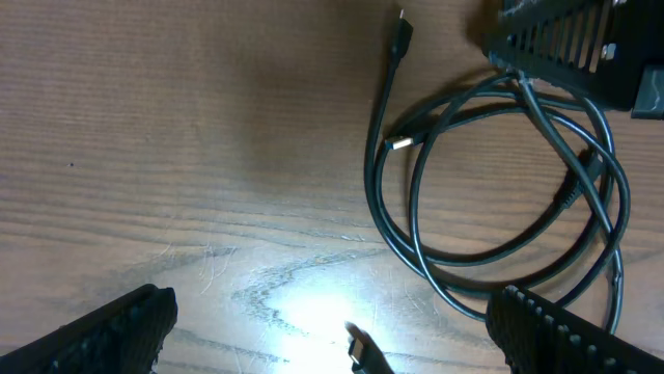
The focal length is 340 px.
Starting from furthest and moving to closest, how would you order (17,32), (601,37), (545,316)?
(17,32), (601,37), (545,316)

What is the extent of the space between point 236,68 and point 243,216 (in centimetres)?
9.8

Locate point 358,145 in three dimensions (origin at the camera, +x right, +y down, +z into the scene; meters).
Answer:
(0.016, -0.028, 0.228)

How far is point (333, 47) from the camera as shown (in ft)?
0.731

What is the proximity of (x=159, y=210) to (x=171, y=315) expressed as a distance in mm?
142

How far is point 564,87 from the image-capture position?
16.5 centimetres

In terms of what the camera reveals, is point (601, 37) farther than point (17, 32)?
No

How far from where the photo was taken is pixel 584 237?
0.790 feet

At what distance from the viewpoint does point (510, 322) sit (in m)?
0.087

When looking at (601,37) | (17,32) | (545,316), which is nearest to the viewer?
(545,316)

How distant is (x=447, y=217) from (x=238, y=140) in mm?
152

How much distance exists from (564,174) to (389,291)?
150 millimetres

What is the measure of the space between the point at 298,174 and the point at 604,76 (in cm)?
16.9

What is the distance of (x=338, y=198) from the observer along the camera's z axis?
22.9 cm

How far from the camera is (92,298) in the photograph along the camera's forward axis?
0.733ft

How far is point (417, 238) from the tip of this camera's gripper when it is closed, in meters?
0.143

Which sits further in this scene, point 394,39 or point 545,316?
point 394,39

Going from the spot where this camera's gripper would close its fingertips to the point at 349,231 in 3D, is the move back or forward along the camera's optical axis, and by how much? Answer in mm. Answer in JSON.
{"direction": "forward", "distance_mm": 136}

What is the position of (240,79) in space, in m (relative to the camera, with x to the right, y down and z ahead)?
(-0.062, -0.071, 0.220)

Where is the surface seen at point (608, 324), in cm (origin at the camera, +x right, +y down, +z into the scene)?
(20.2, 10.1, 24.6)

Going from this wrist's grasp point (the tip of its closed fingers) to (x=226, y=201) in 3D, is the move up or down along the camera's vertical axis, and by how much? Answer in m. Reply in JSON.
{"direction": "up", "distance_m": 0.025}

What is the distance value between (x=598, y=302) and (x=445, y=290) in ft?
0.387

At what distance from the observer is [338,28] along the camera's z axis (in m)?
0.222

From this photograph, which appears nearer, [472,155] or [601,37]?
[601,37]

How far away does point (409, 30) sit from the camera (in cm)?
22.3

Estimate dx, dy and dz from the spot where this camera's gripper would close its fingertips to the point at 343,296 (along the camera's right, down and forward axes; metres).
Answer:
(0.008, 0.042, 0.139)

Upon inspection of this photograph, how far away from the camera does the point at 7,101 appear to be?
0.212m
